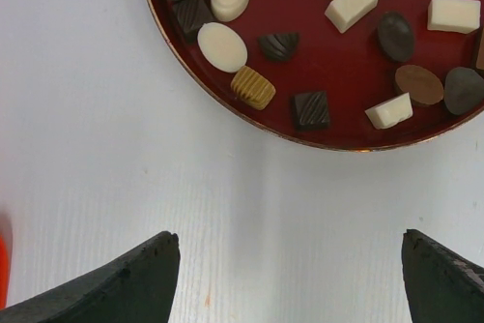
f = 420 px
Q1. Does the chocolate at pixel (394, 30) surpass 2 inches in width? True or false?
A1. false

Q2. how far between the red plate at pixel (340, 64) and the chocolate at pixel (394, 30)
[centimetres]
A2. The distance is about 4.5 centimetres.

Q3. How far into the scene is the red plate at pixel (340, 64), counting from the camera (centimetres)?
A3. I'd say 30.9 centimetres.

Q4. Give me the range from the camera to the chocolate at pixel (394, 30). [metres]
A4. The camera is 0.298 metres from the chocolate at pixel (394, 30).

